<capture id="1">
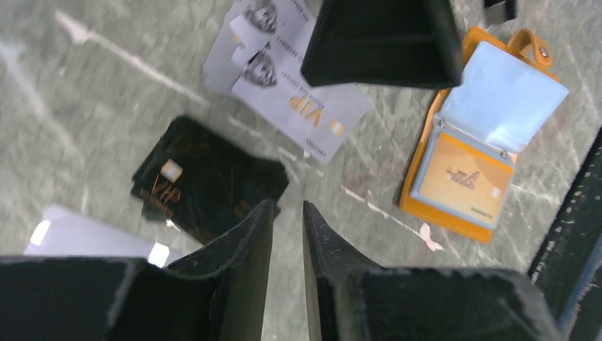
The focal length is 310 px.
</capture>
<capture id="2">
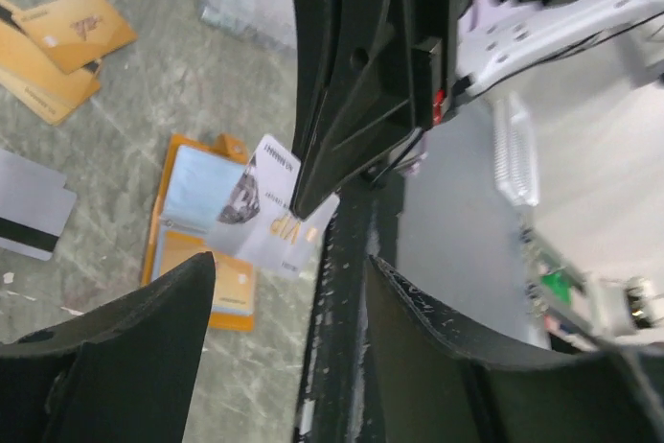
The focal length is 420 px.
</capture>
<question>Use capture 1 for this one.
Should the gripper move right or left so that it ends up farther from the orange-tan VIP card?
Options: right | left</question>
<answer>left</answer>
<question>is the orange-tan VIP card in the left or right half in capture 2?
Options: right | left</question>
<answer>left</answer>
